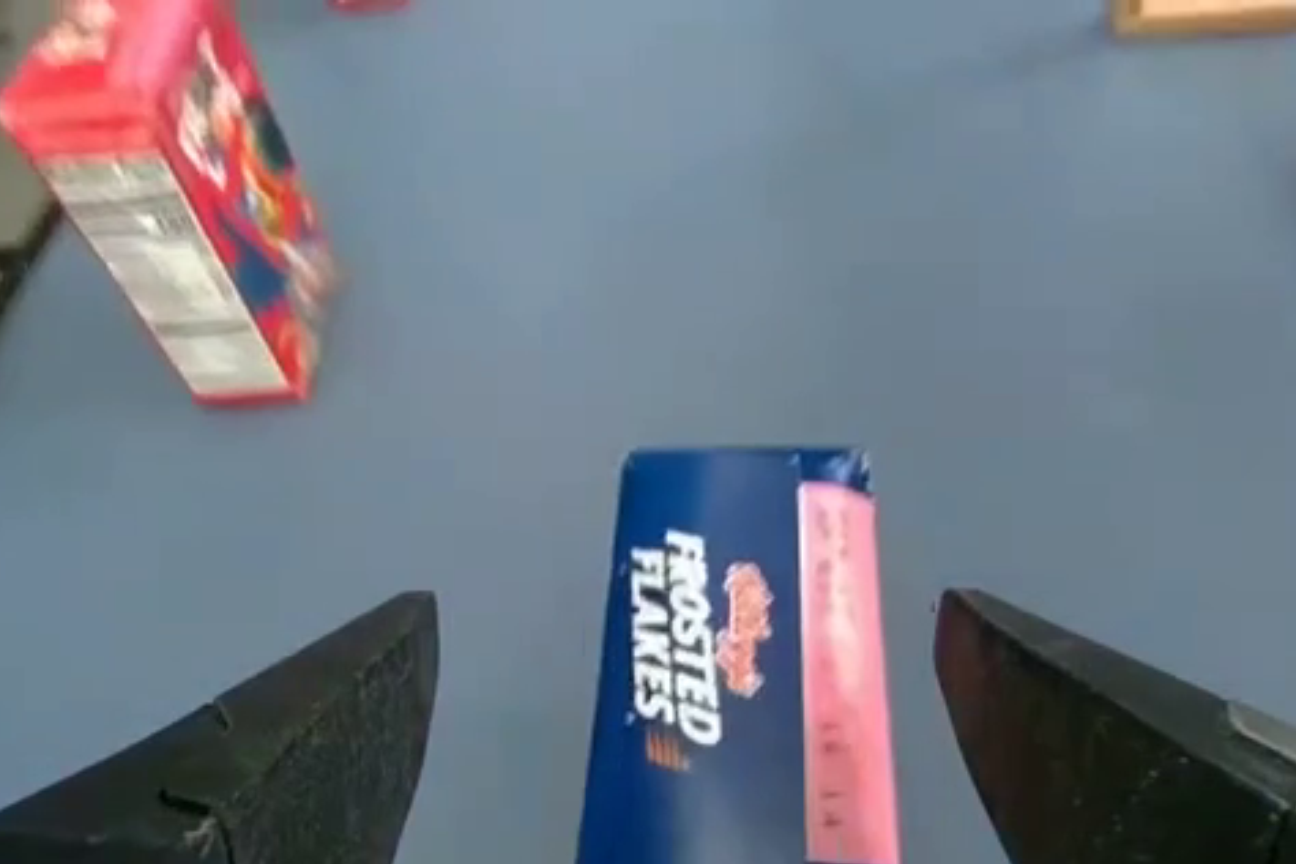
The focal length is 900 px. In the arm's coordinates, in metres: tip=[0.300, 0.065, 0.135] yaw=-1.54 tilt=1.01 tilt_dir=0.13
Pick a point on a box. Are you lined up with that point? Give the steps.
Box: pixel (742, 857)
Going straight down, the gripper lands at: (715, 690)
Offset right in the image ≈ 0.001 m
Offset up in the image ≈ -0.021 m
Image right, in the arm's axes = (cos(yaw), sin(yaw)) = (cos(-1.54), sin(-1.54)) = (0.031, -1.000)
Image up, in the arm's axes = (-sin(yaw), cos(yaw)) = (1.000, 0.031)
Move = offset right × image right + offset up × image up = 0.001 × (0.031, -1.000) + (-0.021) × (1.000, 0.031) = (-0.021, -0.002) m
Goal = tip + move = (0.300, 0.065) + (-0.021, -0.002) = (0.279, 0.063) m
Length of the move = √((-0.021)² + (-0.002)²) = 0.021 m
Lined up (within 0.02 m)? 0.021 ≥ 0.02, so no
